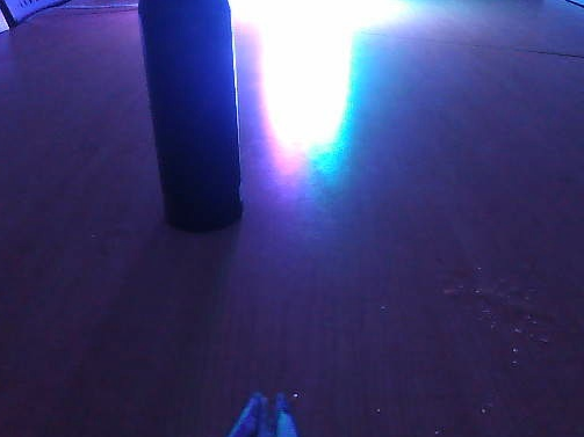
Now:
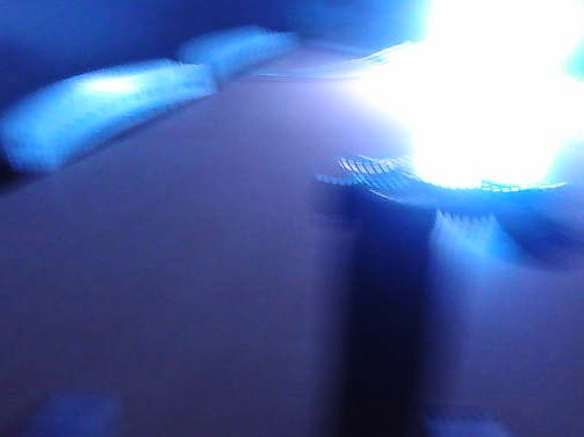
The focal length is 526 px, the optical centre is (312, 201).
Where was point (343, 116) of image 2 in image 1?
hidden
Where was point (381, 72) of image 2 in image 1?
out of view
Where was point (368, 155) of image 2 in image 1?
hidden
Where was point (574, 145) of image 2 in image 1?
[373, 34]
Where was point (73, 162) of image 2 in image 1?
out of view
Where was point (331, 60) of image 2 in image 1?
out of view
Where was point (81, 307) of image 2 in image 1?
out of view
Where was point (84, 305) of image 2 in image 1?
out of view
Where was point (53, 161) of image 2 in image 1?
out of view
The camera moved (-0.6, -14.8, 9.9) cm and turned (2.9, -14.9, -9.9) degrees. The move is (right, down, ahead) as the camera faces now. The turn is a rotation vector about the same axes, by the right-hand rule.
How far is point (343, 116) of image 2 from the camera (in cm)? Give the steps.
In image 1: hidden, so can't triangulate
Depth by eye: about 109.1 cm
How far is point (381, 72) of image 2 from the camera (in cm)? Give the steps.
In image 1: out of view, so can't triangulate
Depth by eye: about 146.1 cm
